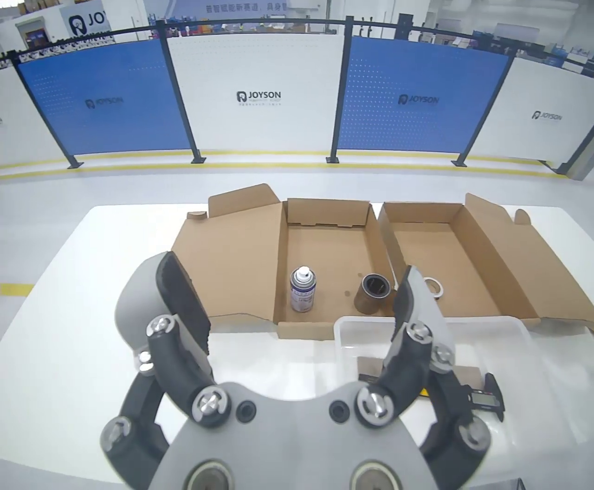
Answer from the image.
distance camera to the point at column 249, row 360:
376 millimeters.
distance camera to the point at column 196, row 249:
511 millimeters.
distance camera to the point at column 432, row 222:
592 millimeters.
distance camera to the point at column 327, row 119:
2154 millimeters.
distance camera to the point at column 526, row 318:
375 millimeters.
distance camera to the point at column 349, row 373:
364 millimeters.
